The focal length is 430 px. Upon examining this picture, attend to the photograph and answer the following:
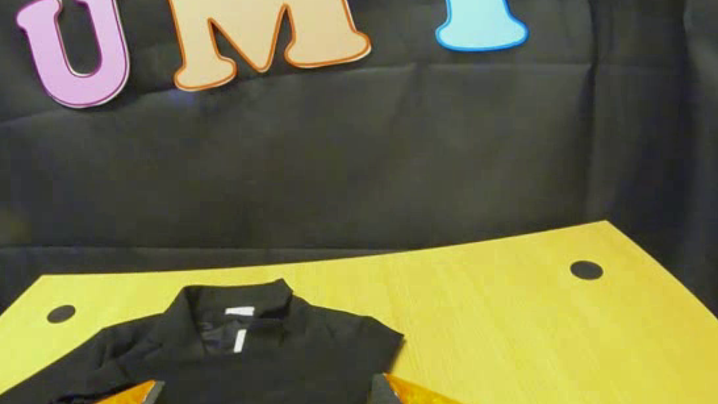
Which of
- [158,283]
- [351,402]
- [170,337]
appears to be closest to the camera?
[351,402]

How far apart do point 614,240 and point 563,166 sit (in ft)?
0.592

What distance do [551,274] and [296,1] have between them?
647 millimetres

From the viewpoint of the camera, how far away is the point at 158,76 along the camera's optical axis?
0.720m

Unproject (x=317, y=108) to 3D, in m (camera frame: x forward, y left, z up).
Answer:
(0.755, 0.067, 0.189)

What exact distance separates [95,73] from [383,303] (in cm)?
71.0

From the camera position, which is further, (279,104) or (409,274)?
(279,104)

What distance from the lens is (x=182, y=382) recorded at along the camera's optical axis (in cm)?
42.4

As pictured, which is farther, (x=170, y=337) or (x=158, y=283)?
(x=158, y=283)

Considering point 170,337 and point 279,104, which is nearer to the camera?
point 170,337

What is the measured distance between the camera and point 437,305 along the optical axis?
22.42 inches

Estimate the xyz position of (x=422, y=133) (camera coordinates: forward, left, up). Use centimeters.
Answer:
(76.4, -11.7, 13.8)

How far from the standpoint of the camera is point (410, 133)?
765 mm

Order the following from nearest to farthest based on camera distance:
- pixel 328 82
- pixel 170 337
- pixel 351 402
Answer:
1. pixel 351 402
2. pixel 170 337
3. pixel 328 82

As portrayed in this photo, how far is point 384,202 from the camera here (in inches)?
31.67

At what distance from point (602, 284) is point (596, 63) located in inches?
17.48

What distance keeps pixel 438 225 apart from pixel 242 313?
16.48 inches

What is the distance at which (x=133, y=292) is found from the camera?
61.5cm

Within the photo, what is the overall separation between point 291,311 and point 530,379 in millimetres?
323

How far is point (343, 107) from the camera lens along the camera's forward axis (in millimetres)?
753

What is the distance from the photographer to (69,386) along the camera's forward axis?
0.392 m

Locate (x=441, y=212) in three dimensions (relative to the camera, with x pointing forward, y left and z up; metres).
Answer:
(0.804, -0.155, -0.019)

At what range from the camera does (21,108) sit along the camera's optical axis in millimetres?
700
